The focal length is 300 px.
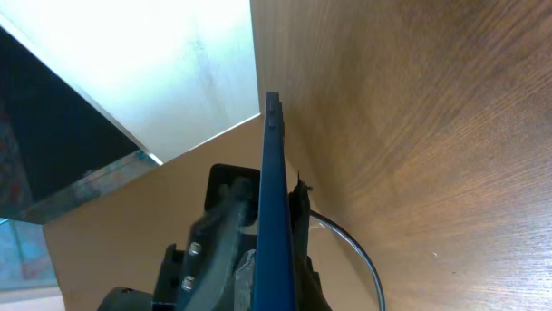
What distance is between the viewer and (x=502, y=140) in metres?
0.22

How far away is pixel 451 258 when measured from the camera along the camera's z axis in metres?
0.35

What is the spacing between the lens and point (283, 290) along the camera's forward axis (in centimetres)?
6.6

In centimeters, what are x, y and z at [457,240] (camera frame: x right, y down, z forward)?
(20.7, 9.7, 33.0)

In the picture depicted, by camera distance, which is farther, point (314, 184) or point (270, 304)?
point (314, 184)

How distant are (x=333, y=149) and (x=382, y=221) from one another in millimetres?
155

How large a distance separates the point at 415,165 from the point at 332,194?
35.1 cm

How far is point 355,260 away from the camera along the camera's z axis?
2.612 feet

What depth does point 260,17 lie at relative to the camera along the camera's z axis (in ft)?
1.86

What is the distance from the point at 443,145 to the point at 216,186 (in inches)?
8.56

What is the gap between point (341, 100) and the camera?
43.2 cm

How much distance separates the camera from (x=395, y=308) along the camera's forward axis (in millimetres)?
642

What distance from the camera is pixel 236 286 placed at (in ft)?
0.22

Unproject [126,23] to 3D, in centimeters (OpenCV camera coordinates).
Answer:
(-24.6, -21.8, 48.5)

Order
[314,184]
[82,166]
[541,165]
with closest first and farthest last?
[541,165] < [314,184] < [82,166]

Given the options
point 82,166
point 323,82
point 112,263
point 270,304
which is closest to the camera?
point 270,304

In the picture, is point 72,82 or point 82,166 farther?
point 82,166

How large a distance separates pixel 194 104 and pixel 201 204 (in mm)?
310

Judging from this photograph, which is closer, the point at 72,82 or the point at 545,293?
the point at 545,293

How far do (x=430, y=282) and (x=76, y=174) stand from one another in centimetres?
102.3

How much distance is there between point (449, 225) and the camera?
0.33 metres

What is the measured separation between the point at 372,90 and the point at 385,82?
28 mm

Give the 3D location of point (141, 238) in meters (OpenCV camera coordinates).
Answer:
(-0.397, 0.248, 0.871)
